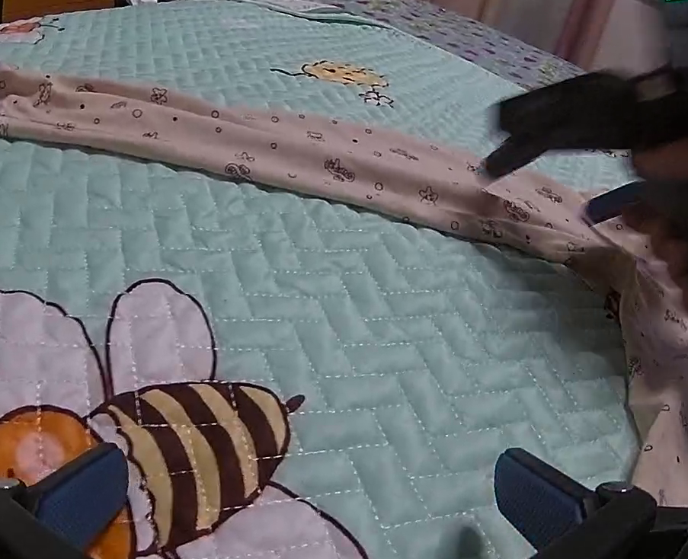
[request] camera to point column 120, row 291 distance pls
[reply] 21.1 centimeters
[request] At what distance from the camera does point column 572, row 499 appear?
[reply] 10.5 centimeters
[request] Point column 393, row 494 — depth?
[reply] 16.9 centimeters
